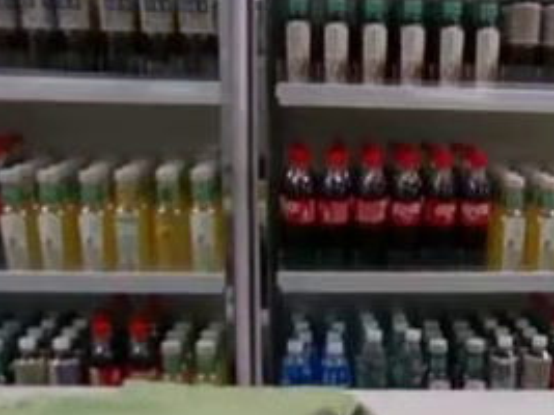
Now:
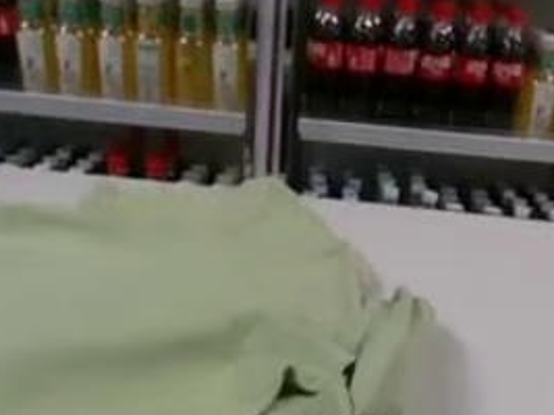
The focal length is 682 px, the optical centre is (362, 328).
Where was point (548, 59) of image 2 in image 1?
[513, 196]
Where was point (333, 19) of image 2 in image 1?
[303, 178]
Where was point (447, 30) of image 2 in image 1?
[413, 178]
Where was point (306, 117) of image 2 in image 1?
[284, 270]
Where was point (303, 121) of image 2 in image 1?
[282, 274]
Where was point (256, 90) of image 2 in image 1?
[234, 249]
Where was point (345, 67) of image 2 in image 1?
[319, 221]
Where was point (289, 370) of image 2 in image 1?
out of view
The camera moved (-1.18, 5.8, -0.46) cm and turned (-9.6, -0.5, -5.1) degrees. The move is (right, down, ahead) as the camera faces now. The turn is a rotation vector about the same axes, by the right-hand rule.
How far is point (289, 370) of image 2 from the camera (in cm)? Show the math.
Match in image 1: out of view, so can't triangulate
Depth ≈ 30.6 cm
